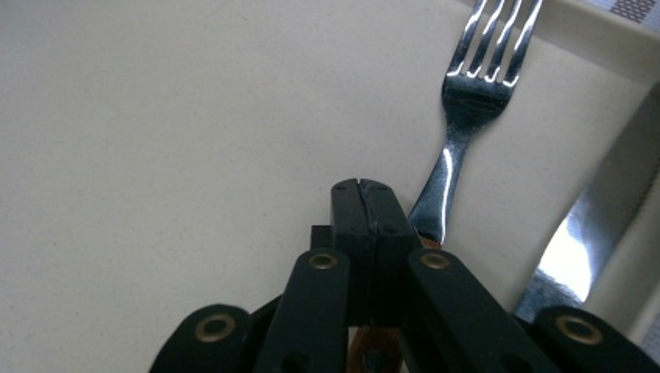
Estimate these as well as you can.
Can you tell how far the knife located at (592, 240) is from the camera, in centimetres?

9.8 centimetres

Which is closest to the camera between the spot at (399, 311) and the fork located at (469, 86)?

The spot at (399, 311)

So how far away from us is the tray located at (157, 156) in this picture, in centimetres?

13.5 centimetres

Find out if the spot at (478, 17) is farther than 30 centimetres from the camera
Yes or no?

No

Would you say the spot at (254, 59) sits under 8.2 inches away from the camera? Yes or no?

Yes

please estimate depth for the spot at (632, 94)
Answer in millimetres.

113 millimetres

